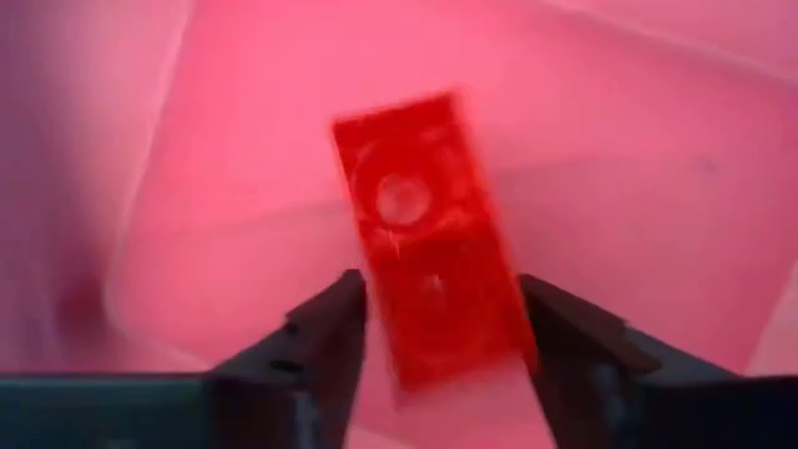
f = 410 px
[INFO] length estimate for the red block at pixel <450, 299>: 6 cm
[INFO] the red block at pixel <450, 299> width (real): 3 cm
